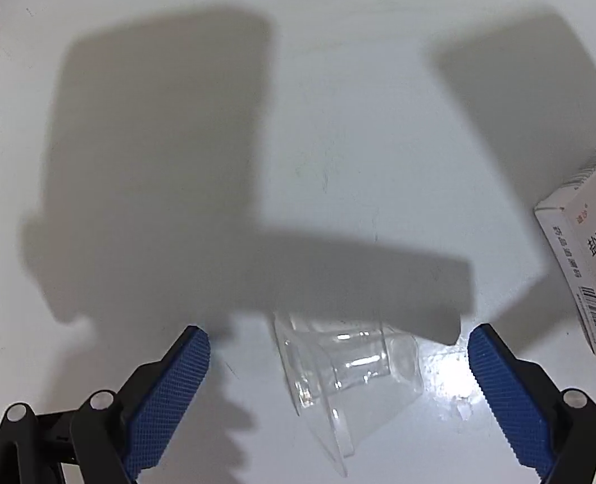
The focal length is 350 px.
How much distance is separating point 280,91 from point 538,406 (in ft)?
0.411

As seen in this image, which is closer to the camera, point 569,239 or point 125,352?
point 569,239

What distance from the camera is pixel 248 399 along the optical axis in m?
0.120

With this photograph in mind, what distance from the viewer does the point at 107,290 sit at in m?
0.121

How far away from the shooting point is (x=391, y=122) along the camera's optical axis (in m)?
0.114

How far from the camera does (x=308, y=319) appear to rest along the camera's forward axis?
0.387ft

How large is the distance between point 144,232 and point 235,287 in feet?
0.131

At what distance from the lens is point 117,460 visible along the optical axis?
52mm

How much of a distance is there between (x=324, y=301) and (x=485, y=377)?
6.0 cm

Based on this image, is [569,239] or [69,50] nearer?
[569,239]

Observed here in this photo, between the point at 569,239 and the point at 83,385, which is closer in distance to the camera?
the point at 569,239

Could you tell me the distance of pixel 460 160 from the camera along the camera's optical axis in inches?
4.46

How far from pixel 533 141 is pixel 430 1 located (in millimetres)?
74

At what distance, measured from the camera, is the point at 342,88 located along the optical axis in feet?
0.375

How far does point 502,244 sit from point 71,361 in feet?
0.613

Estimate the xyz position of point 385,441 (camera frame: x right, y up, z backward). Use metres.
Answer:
(0.033, -0.080, -0.118)

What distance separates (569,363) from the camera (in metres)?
0.113

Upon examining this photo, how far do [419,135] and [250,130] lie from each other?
0.060 meters

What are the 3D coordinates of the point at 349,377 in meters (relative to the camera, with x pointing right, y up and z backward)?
(0.018, -0.050, -0.118)

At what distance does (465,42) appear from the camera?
0.111m

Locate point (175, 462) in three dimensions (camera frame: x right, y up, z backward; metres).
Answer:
(-0.057, -0.097, -0.123)
